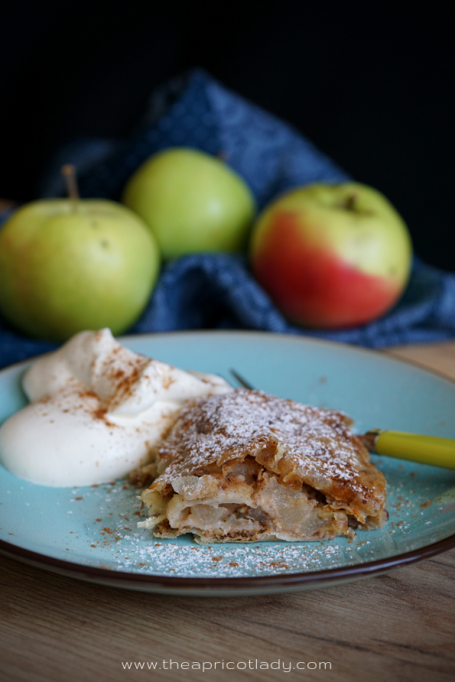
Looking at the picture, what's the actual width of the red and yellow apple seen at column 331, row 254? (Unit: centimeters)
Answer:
8.0 cm.
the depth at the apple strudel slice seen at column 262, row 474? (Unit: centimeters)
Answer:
29.8 cm.
